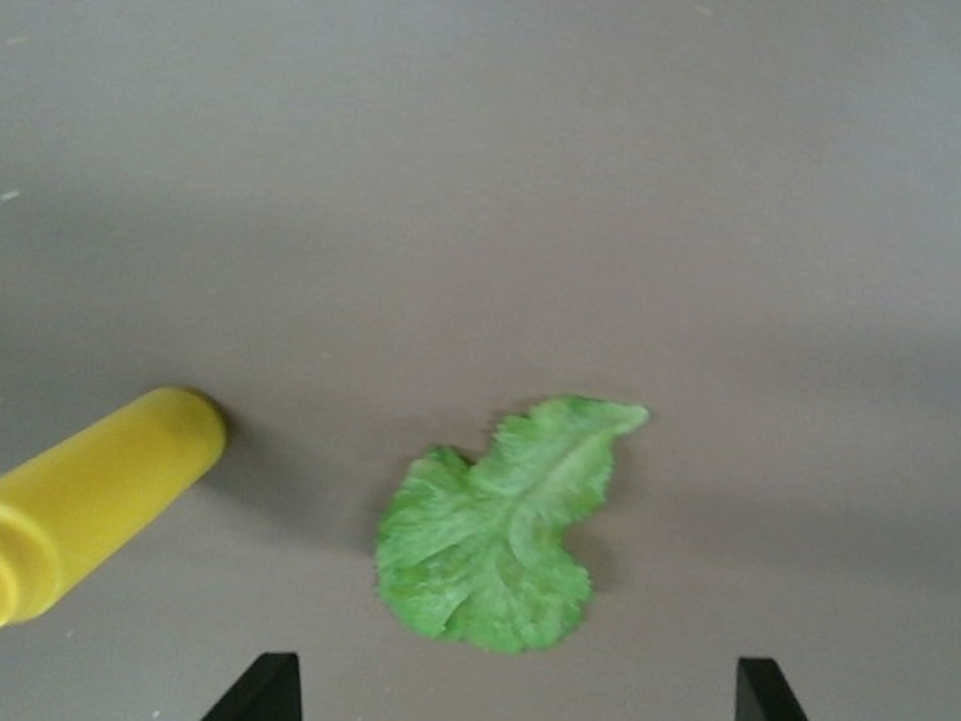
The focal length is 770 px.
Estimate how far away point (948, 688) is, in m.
0.42
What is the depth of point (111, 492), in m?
0.30
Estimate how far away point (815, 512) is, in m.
0.39
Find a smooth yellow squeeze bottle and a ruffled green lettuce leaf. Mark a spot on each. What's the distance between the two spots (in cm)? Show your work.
Smooth yellow squeeze bottle: pixel (66, 506), depth ≈ 27.7 cm
Ruffled green lettuce leaf: pixel (498, 527), depth ≈ 38.5 cm
Gap across the image ≈ 14.9 cm
Depth gap = 38.5 - 27.7 = 10.8 cm
Total distance = sqrt(gap across the image^2 + depth gap^2) = sqrt(14.9^2 + 10.8^2) = 18.4 cm
